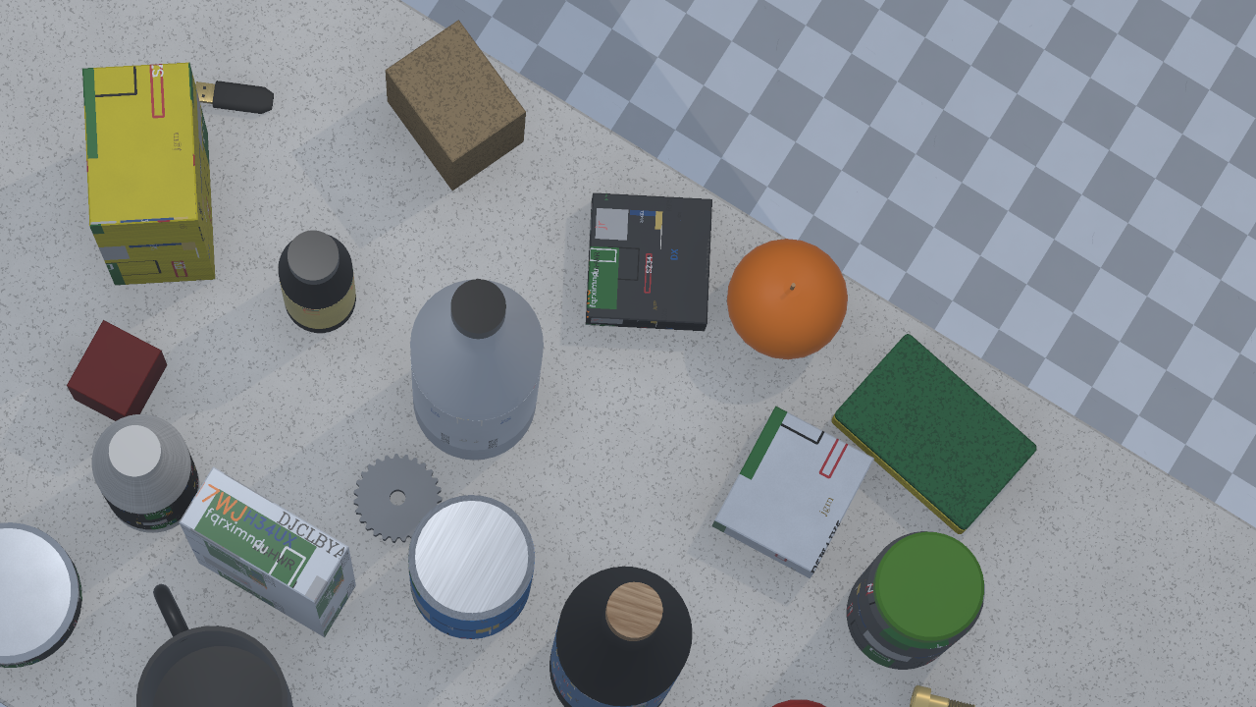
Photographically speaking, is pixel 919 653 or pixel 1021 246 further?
pixel 1021 246

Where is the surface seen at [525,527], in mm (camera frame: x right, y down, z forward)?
(-60, 102, 2291)

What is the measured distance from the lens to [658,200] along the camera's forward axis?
2412 millimetres

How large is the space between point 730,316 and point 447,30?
245 millimetres

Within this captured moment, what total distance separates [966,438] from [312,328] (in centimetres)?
40.6

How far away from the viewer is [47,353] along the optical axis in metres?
2.404

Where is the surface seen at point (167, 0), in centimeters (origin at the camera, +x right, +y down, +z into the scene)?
(-28.8, -22.1, 244.8)

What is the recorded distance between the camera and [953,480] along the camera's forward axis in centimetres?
238.9

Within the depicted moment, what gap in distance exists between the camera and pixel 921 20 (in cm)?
343.3

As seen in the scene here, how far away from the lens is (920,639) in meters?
2.251

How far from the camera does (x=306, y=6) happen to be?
2.451 meters

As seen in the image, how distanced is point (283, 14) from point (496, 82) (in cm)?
16.7

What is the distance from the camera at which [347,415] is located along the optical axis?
2406 mm

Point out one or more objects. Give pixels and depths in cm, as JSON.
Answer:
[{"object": "block", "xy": [117, 373], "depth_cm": 235.2}, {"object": "can", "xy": [471, 567], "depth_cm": 228.2}]

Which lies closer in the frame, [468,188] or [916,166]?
[468,188]

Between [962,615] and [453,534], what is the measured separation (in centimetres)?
29.9

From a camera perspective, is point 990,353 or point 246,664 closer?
point 246,664

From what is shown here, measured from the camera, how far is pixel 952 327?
3385 mm
